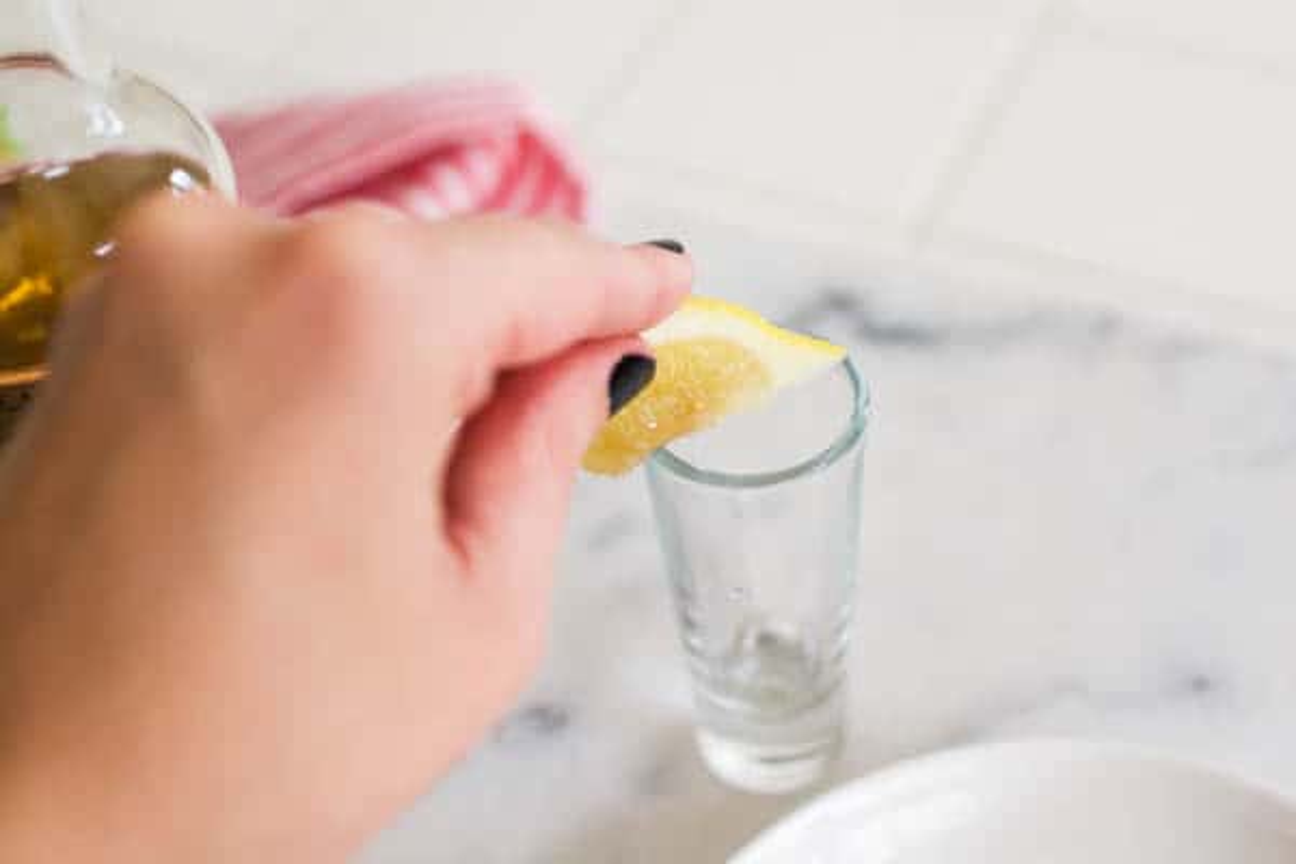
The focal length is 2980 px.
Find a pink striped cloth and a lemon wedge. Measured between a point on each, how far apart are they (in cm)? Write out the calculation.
Pink striped cloth: at (407, 154), depth ≈ 84.0 cm
Lemon wedge: at (705, 379), depth ≈ 63.6 cm
Difference across the image ≈ 10.5 cm
Depth difference = 84.0 - 63.6 = 20.4 cm
Total distance = √(difference across the image² + depth difference²) = √(10.5² + 20.4²) = 22.9 cm
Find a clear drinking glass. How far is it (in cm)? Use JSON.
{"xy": [765, 577], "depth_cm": 68.1}
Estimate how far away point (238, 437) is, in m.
0.514
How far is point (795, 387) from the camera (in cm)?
65.8
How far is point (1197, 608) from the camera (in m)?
0.734
